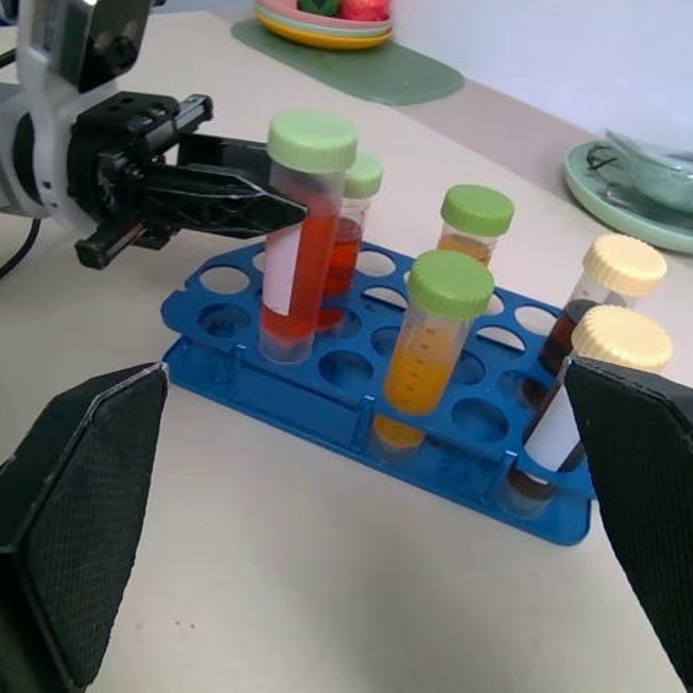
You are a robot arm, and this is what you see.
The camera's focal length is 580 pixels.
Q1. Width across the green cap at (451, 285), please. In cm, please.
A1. About 3.2 centimeters.

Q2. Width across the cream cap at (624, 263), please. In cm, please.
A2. About 3.2 centimeters.

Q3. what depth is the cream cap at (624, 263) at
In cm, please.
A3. It's 25.5 centimeters away.

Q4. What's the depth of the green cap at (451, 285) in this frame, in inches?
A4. Maybe 8.9 inches.

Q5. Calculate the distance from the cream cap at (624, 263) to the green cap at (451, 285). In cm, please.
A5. Roughly 9.0 centimeters.

